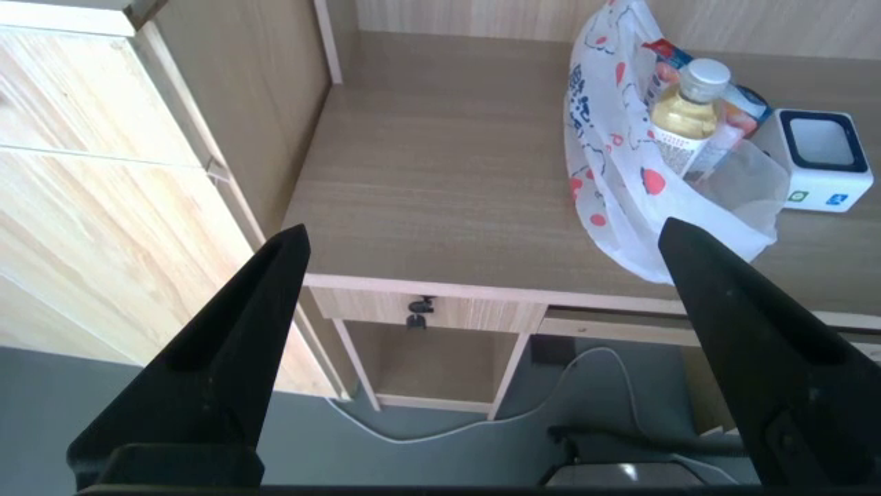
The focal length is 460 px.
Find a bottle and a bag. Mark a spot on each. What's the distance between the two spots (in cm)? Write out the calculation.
Bottle: at (686, 110), depth ≈ 42.5 cm
Bag: at (631, 193), depth ≈ 45.7 cm
Difference across the image ≈ 8.2 cm
Depth difference = 45.7 - 42.5 = 3.2 cm
Straight-line distance = sqrt(difference across the image^2 + depth difference^2) = sqrt(8.2^2 + 3.2^2) = 8.8 cm
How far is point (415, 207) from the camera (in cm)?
53.6
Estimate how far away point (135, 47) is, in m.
0.322
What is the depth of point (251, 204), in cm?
49.1
